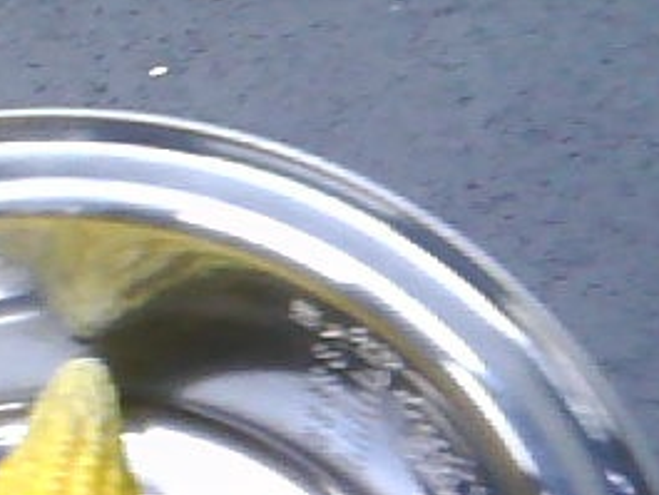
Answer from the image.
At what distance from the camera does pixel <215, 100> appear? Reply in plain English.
The estimated depth of pixel <215, 100> from the camera is 0.441 metres.
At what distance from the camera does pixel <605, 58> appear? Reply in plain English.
The estimated depth of pixel <605, 58> from the camera is 0.466 metres.
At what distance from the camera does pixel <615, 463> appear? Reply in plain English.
The estimated depth of pixel <615, 463> from the camera is 0.206 metres.
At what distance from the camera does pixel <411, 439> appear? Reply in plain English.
The estimated depth of pixel <411, 439> from the camera is 0.246 metres.
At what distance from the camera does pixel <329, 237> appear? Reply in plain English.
The estimated depth of pixel <329, 237> from the camera is 0.242 metres.
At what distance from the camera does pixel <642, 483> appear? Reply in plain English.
The estimated depth of pixel <642, 483> from the camera is 0.204 metres.
